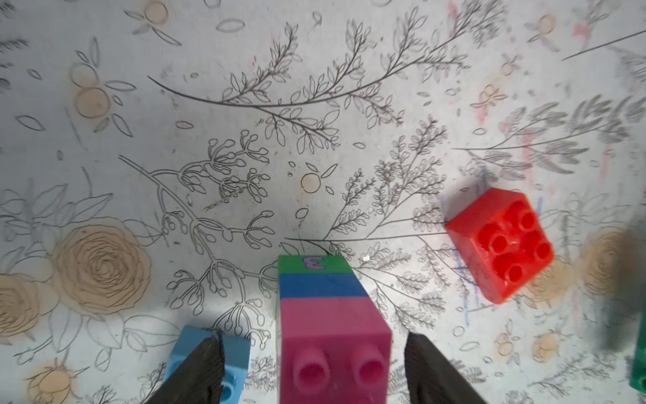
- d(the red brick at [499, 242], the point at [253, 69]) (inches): 5.0
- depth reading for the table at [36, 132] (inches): 4.1
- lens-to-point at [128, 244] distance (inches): 4.6
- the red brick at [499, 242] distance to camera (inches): 5.1
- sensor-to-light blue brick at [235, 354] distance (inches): 4.9
